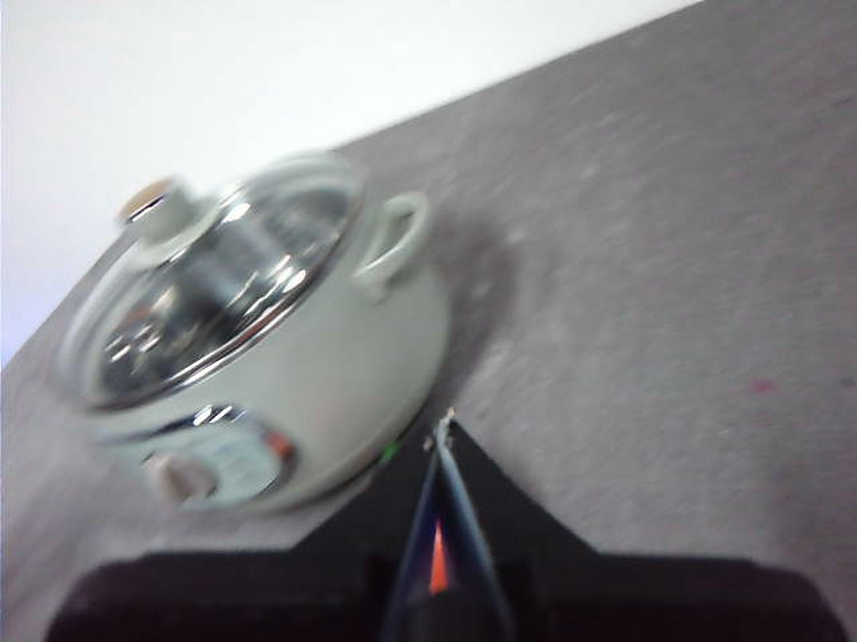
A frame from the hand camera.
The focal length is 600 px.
[request] the move, not forward, that aims the claw at the knob at pixel (x=180, y=478)? Answer in m.
[reply] left by 0.142 m; down by 0.130 m
[request] Say whether the arm needs to shift left or right to align with the pot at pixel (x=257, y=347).
[reply] left
[request] How much further along its pointing direction must the tool tip go to reach the level of the knob at pixel (x=180, y=478)? Answer in m.
[reply] 0.165 m
[request] remaining TCP advance to the pot? Answer in m.
[reply] 0.168 m
